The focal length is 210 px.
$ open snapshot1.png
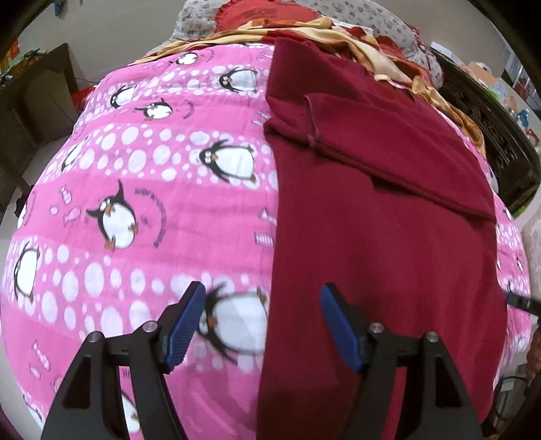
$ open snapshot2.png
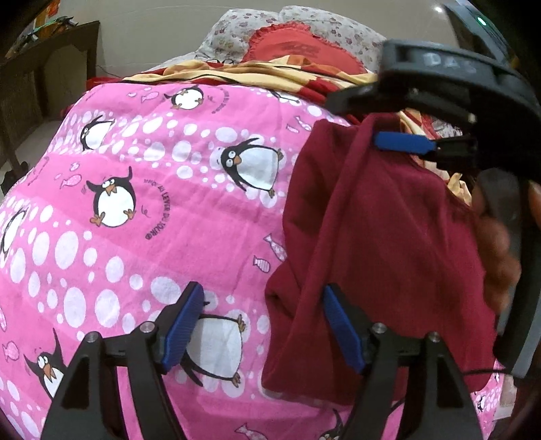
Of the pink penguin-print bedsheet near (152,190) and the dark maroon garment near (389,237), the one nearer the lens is the dark maroon garment.
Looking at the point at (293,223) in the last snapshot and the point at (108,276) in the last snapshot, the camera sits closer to the point at (108,276) in the last snapshot.
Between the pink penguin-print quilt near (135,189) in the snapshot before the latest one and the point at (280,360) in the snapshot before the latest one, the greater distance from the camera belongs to the pink penguin-print quilt near (135,189) in the snapshot before the latest one.
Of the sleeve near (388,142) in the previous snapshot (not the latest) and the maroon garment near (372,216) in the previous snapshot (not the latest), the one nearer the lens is the maroon garment.
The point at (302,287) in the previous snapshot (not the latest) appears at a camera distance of 13 cm.
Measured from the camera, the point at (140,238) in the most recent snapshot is 12 cm away.
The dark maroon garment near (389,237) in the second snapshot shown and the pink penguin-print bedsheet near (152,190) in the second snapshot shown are 17 cm apart.
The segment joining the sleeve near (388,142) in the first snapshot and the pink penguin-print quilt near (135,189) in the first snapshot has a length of 25 cm.
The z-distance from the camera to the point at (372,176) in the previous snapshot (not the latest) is 18 cm.
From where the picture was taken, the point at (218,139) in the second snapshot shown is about 16 cm away.
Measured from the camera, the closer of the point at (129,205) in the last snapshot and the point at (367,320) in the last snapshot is the point at (367,320) in the last snapshot.
